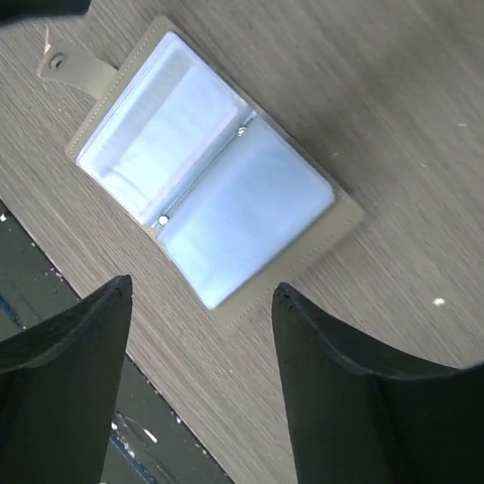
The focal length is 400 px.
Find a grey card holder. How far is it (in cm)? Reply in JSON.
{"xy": [236, 204], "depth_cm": 21.7}
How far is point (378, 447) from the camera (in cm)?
6.1
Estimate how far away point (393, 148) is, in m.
0.208
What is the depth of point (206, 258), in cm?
22.6
